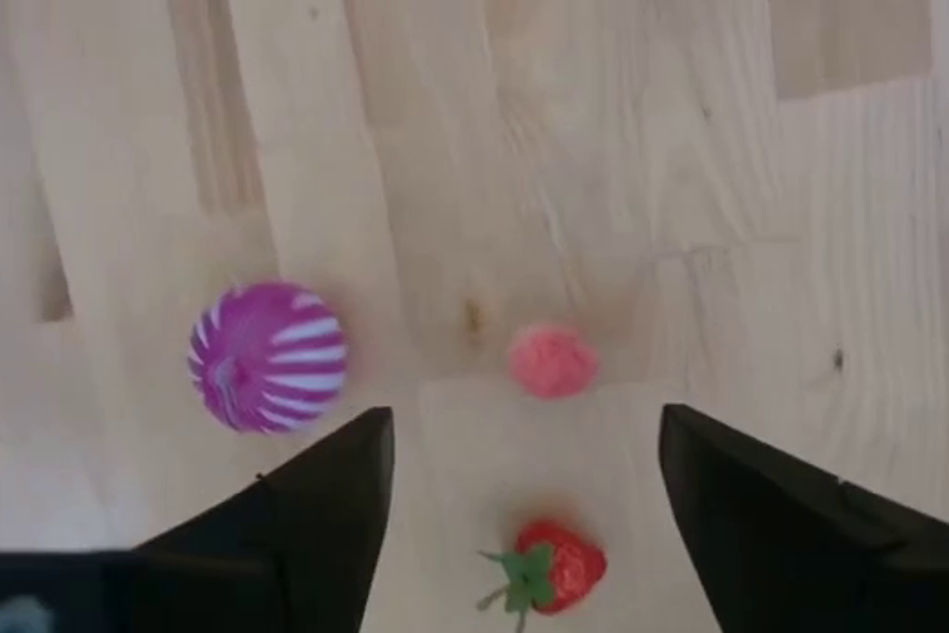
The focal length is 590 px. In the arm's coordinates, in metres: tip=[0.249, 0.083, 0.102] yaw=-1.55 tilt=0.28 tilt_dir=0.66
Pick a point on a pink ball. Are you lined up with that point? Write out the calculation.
Pink ball: pixel (552, 361)
Where the gripper would land: (545, 346)
Gap right in the image ~ 0.003 m
Gap up in the image ~ -0.005 m
Image right, in the arm's axes = (cos(yaw), sin(yaw)) = (cos(-1.55), sin(-1.55)) = (0.021, -1.000)
Image up, in the arm's axes = (-sin(yaw), cos(yaw)) = (1.000, 0.021)
Move = gap right * image right + gap up * image up = 0.003 * (0.021, -1.000) + (-0.005) * (1.000, 0.021) = (-0.005, -0.003) m
Target = tip + move = (0.249, 0.083) + (-0.005, -0.003) = (0.244, 0.080) m
Length of the move = sqrt((-0.005)**2 + (-0.003)**2) = 0.006 m
Lined up (within 0.02 m)? 0.006 < 0.02, so yes
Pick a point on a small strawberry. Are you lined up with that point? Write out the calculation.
Small strawberry: pixel (552, 564)
Where the gripper would land: (545, 346)
Gap right in the image ~ 0.005 m
Gap up in the image ~ -0.078 m
Image right, in the arm's axes = (cos(yaw), sin(yaw)) = (cos(-1.55), sin(-1.55)) = (0.021, -1.000)
Image up, in the arm's axes = (-sin(yaw), cos(yaw)) = (1.000, 0.021)
Move = gap right * image right + gap up * image up = 0.005 * (0.021, -1.000) + (-0.078) * (1.000, 0.021) = (-0.078, -0.007) m
Target = tip + move = (0.249, 0.083) + (-0.078, -0.007) = (0.171, 0.076) m
Length of the move = sqrt((-0.078)**2 + (-0.007)**2) = 0.078 m
Lined up (within 0.02 m)? 0.078 >= 0.02, so no
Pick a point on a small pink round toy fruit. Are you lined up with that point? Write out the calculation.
Small pink round toy fruit: pixel (267, 354)
Where the gripper would land: (545, 346)
Gap right in the image ~ -0.088 m
Gap up in the image ~ -0.002 m
Image right, in the arm's axes = (cos(yaw), sin(yaw)) = (cos(-1.55), sin(-1.55)) = (0.021, -1.000)
Image up, in the arm's axes = (-sin(yaw), cos(yaw)) = (1.000, 0.021)
Move = gap right * image right + gap up * image up = -0.088 * (0.021, -1.000) + (-0.002) * (1.000, 0.021) = (-0.004, 0.088) m
Target = tip + move = (0.249, 0.083) + (-0.004, 0.088) = (0.245, 0.171) m
Length of the move = sqrt((-0.004)**2 + 0.088**2) = 0.088 m
Lined up (within 0.02 m)? 0.088 >= 0.02, so no
